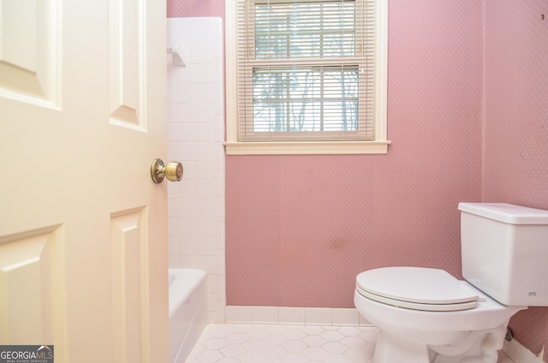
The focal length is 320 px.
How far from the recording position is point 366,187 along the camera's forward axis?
181cm

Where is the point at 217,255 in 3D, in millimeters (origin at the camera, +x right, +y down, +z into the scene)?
(-329, 428, 1875)

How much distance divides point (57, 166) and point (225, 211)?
1449 mm

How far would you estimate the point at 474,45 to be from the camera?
5.74ft

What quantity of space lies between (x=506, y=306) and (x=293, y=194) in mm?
1066

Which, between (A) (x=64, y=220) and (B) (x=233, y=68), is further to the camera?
(B) (x=233, y=68)

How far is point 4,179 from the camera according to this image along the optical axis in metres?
0.37

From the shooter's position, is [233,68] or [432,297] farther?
[233,68]

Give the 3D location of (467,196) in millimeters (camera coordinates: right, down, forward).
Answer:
(1060, 82, 1773)

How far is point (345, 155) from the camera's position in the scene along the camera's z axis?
1.81 metres

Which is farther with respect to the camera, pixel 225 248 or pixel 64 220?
pixel 225 248

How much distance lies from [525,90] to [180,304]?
5.77 feet

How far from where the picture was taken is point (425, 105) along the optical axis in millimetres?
1774

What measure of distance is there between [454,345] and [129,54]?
1528 millimetres

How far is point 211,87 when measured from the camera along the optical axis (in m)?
1.85

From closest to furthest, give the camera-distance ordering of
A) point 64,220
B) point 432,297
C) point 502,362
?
1. point 64,220
2. point 432,297
3. point 502,362

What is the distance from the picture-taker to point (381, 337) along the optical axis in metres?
1.40

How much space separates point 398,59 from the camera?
5.83 ft

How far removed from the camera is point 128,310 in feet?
2.13

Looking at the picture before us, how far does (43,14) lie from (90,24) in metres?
0.10

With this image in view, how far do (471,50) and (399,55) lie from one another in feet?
1.25

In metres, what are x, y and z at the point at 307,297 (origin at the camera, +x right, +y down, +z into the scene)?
(0.19, 0.66, 1.85)

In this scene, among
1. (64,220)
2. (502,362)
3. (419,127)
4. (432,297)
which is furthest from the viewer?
(419,127)
